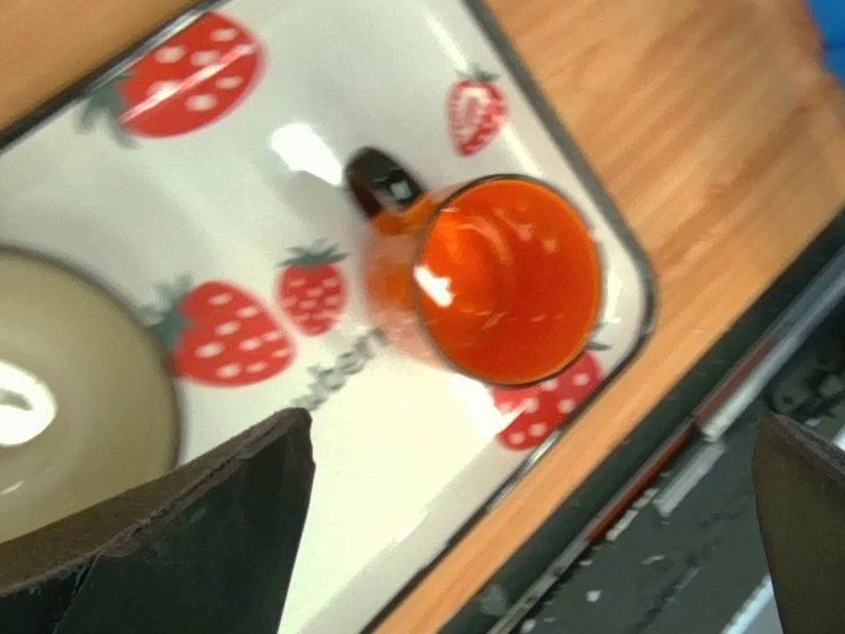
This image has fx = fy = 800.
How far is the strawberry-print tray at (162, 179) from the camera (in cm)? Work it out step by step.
True span ~ 26.7 cm
Edges: (84, 80), (498, 494)
Apparent span = sqrt((498 - 84)**2 + (494 - 80)**2) = 585 px
Depth = focal length * true span / apparent span = 800 * 26.7 / 585 = 36.5 cm
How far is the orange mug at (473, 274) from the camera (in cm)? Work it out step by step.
True span ~ 10.9 cm
Edges: (366, 255), (602, 298)
Apparent span = sqrt((602 - 366)**2 + (298 - 255)**2) = 240 px
Depth = focal length * true span / apparent span = 800 * 10.9 / 240 = 36.3 cm
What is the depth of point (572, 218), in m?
0.338
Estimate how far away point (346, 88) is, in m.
0.372
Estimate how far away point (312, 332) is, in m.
0.375
